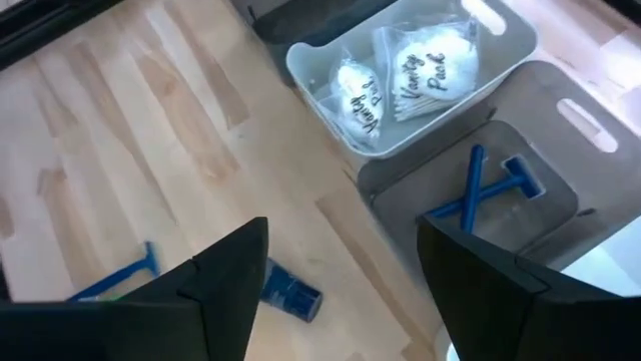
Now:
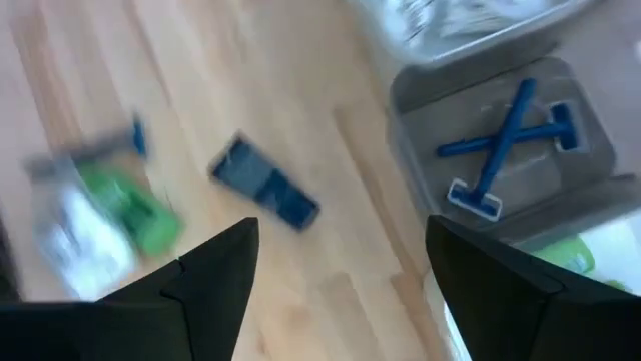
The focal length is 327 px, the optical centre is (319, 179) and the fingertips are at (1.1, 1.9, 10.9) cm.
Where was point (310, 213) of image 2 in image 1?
[314, 303]
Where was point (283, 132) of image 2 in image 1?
[278, 231]
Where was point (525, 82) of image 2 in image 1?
[474, 148]
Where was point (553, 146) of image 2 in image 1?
[518, 197]
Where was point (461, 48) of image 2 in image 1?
[412, 135]
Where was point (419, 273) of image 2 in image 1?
[428, 341]
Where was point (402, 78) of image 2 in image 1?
[365, 170]
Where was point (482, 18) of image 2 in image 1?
[425, 103]
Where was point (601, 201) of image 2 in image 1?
[578, 234]
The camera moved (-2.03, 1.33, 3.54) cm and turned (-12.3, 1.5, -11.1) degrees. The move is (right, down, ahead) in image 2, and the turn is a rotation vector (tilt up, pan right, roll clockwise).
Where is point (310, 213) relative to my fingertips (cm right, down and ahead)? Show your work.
Match in image 1: (314, 303)
Lens distortion: small
Without the rotation = (314, 303) rotated by (12.3, -1.5, 11.1) degrees = (290, 224)
Parallax in x = 290 − 310 = -20 px
Pixels from centre = 290 − 319 = -29 px
Depth = (focal length × move right − pixels from centre × move ahead) / parallax = (327 × (-2.03) − (-29) × 3.54) / (-20) = (-663.81 − (-102.66)) / (-20) = -561.15 / (-20) = 28.1 cm
Right of the camera = (x − centre x) × depth / focal length = (310 − 319) × 28.1 / 327 = -0.8 cm
Down from the camera = (y − centre y) × depth / focal length = (213 − 179) × 28.1 / 327 = 2.9 cm
Offset = (right, down, depth) − fingertips = (-0.8, 2.9, 28.1) − (1.1, 1.9, 10.9) = (-1.9, 1.0, 17.2) cm
Would the fingertips close on that exact spot? no
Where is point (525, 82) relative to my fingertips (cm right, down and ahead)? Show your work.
Match in image 1: (474, 148)
Lens distortion: small
Without the rotation = (474, 148) rotated by (12.3, -1.5, 11.1) degrees = (479, 107)
Parallax in x = 479 − 525 = -46 px
Pixels from centre = 479 − 319 = 160 px
Depth = (focal length × move right − pixels from centre × move ahead) / parallax = (327 × (-2.03) − 160 × 3.54) / (-46) = (-663.81 − 566.4) / (-46) = -1230.21 / (-46) = 26.7 cm
Right of the camera ≈ 17.0 cm
Down from the camera ≈ -8.0 cm
Offset = (right, down, depth) − fingertips = (17.0, -8.0, 26.7) − (1.1, 1.9, 10.9) = (15.9, -9.9, 15.8) cm
Would the fingertips close on that exact spot? no
